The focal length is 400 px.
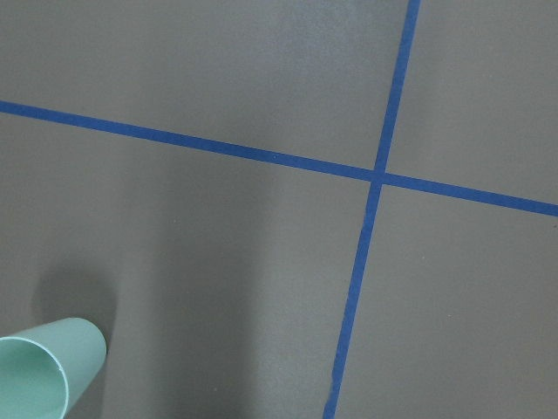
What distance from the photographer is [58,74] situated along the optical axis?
355 mm

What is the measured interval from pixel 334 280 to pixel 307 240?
0.143 feet

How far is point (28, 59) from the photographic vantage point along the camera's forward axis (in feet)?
1.16

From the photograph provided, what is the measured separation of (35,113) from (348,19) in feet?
0.95

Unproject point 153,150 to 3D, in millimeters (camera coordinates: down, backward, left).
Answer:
(-51, -357, 112)

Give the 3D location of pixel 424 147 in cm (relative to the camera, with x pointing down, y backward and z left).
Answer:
(-5.4, -35.9, -12.9)

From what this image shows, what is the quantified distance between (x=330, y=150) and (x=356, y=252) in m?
0.09

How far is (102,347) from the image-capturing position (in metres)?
0.35

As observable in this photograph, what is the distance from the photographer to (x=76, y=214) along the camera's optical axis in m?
0.36

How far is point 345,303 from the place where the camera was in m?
0.36

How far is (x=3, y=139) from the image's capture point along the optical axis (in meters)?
0.35

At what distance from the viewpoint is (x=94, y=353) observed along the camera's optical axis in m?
0.34

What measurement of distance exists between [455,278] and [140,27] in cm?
35.9

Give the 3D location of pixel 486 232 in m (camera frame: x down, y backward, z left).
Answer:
(0.022, -0.361, -0.186)

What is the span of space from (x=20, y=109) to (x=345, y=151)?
0.953ft

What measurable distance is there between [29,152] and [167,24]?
167 mm

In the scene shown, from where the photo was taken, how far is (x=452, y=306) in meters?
0.36

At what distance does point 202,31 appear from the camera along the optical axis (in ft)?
1.16
